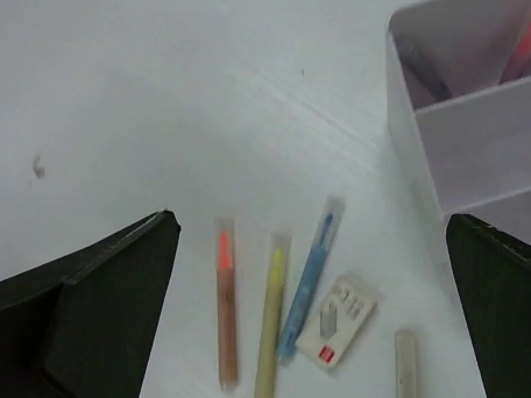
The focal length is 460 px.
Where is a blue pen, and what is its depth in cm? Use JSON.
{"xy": [334, 206], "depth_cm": 34.4}
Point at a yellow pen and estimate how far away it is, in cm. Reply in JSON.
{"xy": [281, 241], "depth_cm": 34.2}
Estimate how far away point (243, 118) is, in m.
0.38
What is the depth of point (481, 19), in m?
0.24
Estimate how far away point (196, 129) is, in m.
0.38
